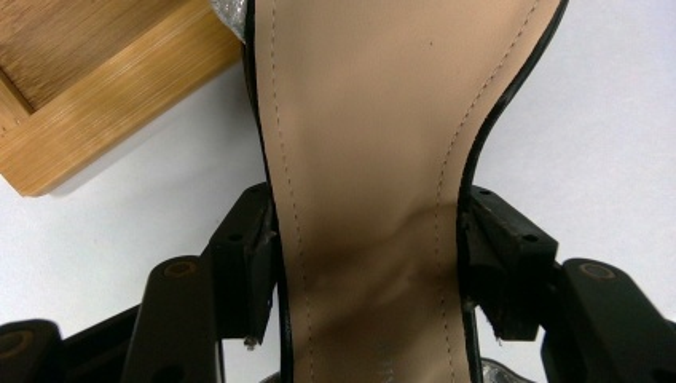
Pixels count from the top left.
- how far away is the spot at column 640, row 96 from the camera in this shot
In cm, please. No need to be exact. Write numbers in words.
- twelve centimetres
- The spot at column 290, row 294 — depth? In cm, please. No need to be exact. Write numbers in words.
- nine centimetres
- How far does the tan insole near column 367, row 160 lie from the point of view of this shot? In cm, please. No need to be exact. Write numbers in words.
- eight centimetres
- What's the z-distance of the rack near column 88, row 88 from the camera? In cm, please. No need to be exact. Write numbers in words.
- eleven centimetres
